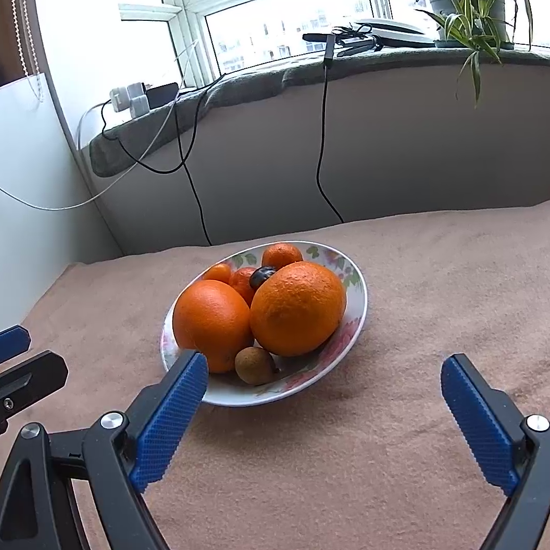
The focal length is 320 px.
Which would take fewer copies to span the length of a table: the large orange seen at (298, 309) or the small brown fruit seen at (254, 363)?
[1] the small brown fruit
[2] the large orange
2
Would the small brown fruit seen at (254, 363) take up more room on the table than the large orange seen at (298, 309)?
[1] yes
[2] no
2
